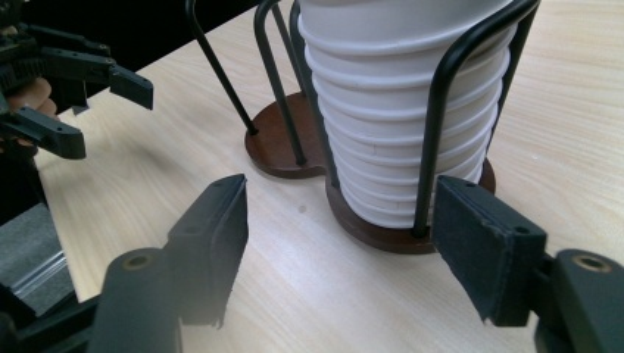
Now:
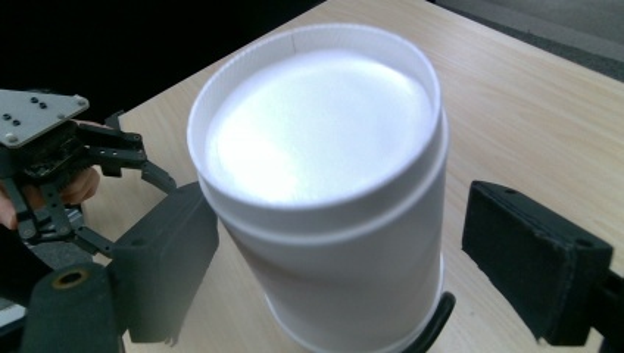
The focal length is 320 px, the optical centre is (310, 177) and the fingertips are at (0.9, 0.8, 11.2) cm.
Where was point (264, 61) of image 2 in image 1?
out of view
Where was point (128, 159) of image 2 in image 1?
[93, 62]
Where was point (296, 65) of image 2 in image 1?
out of view
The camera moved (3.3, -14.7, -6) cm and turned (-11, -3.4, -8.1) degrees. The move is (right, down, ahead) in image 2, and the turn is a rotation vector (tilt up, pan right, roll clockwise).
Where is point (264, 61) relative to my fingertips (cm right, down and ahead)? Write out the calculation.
In image 1: out of view, so can't triangulate
Depth ≈ 11.4 cm
Right of the camera = (x - centre x) · depth / focal length = (264 - 310) · 11.4 / 320 = -1.6 cm
Down from the camera = (y - centre y) · depth / focal length = (61 - 177) · 11.4 / 320 = -4.1 cm
From the fingertips = (right, down, depth) - fingertips = (-1.6, -4.1, 11.4) - (0.9, 0.8, 11.2) = (-2.5, -4.9, 0.2) cm
Between the fingers? no
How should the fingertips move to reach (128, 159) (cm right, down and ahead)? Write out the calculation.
In image 1: (93, 62)
Lens distortion: small
With the camera's turn undone = (93, 62) rotated by (11, 3.4, 8.1) degrees = (123, -39)
Shift in y = -39 - 159 = -198 px
Pixels from centre = -39 - 177 = -216 px
Depth = (focal length · move down - pixels from centre · move ahead) / shift = (320 · (-14.7) - (-216) · (-6)) / (-198) = (-4704 - 1296) / (-198) = -6000 / (-198) = 30.3 cm
Right of the camera = (x - centre x) · depth / focal length = (128 - 310) · 30.3 / 320 = -17.2 cm
Down from the camera = (y - centre y) · depth / focal length = (159 - 177) · 30.3 / 320 = -1.7 cm
From the fingertips = (right, down, depth) - fingertips = (-17.2, -1.7, 30.3) - (0.9, 0.8, 11.2) = (-18.1, -2.5, 19.1) cm
Between the fingers? no
